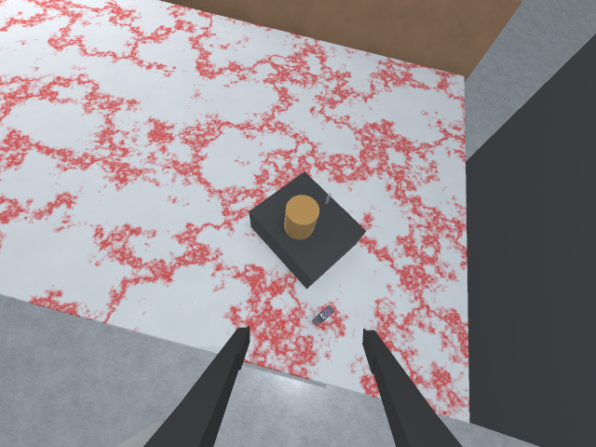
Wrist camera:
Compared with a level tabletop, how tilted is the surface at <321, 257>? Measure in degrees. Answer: 0
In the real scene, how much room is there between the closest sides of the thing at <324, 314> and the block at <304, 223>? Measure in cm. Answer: 4.3
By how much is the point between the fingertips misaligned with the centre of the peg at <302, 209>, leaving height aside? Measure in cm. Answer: 18.2
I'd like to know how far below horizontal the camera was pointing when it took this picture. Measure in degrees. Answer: 65
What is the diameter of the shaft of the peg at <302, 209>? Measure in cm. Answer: 4.9
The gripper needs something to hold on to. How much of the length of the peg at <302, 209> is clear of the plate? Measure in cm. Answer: 5.6
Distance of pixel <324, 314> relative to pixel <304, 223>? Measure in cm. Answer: 12.9
